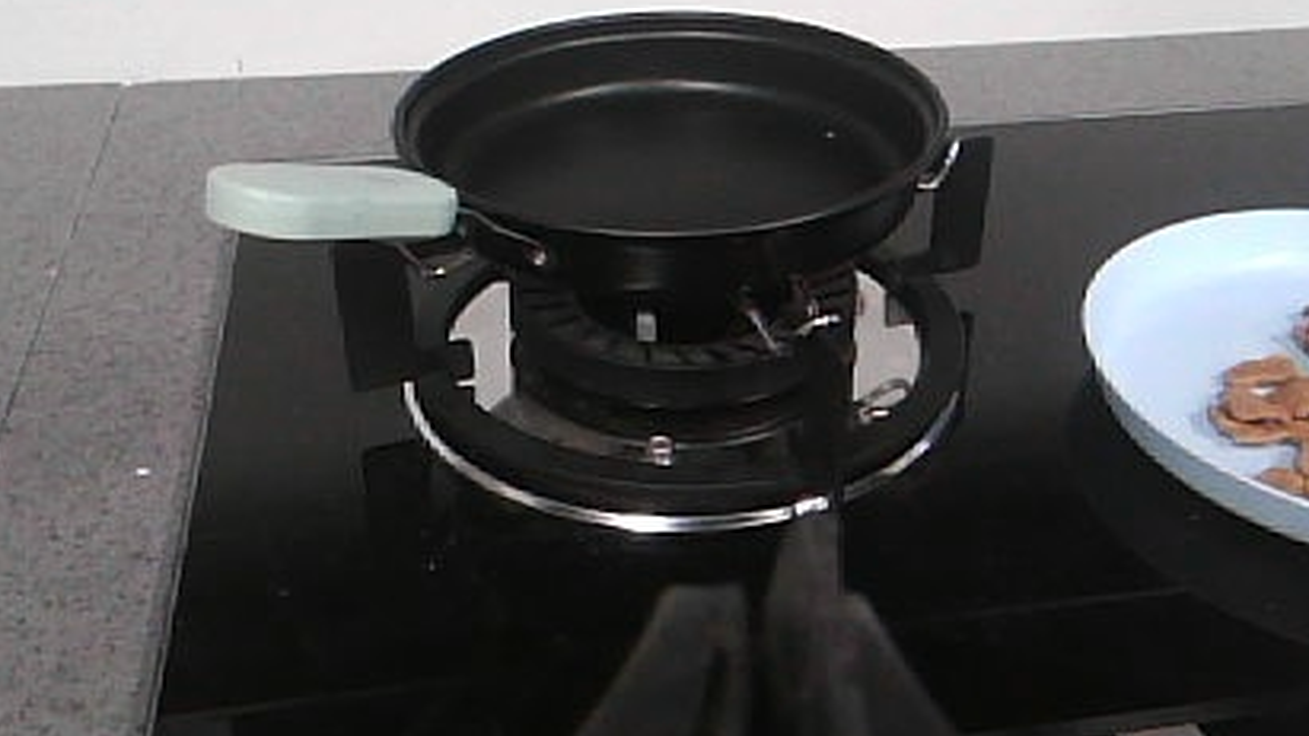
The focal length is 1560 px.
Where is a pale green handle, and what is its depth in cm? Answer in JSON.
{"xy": [300, 202], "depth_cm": 34.8}
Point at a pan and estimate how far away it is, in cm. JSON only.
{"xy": [625, 154], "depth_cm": 50.6}
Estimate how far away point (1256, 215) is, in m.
0.56
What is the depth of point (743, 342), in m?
0.46
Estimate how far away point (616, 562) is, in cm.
42.3
